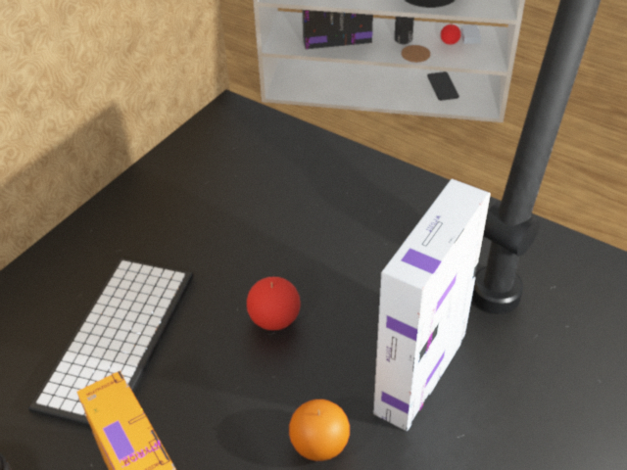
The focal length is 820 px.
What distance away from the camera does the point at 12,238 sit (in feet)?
4.463

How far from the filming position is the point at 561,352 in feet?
4.023

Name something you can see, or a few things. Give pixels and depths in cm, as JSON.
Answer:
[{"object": "box", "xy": [427, 302], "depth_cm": 96.2}, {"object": "keyboard", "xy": [114, 336], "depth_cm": 124.7}]

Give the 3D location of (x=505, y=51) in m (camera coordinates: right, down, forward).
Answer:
(0.628, -0.603, 2.696)

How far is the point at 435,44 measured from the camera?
273.3cm

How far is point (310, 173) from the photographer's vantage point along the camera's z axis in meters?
1.519

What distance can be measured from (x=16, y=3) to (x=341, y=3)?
1.534m

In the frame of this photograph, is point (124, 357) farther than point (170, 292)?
No

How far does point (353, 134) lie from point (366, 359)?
62.70 inches

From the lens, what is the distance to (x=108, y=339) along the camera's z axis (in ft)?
4.069

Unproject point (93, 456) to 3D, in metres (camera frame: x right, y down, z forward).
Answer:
(-0.300, 0.303, 1.122)

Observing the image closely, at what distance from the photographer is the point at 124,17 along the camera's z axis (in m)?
1.377

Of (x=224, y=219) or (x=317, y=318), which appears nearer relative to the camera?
(x=317, y=318)

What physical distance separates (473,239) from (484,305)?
251 mm

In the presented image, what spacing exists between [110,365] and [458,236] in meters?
0.558

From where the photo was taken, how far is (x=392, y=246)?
138.5 cm

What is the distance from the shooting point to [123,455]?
933mm

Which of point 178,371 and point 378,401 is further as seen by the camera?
point 178,371
